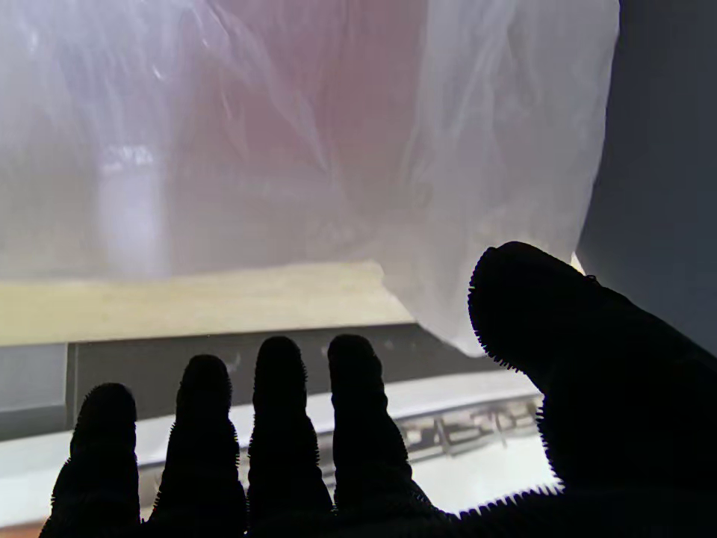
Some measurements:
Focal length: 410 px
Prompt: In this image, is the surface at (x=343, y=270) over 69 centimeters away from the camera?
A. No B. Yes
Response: A.

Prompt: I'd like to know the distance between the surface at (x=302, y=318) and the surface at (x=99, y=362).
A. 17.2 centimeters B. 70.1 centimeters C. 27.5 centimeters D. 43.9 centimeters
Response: A.

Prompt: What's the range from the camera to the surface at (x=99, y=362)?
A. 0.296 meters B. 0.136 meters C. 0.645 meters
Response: A.

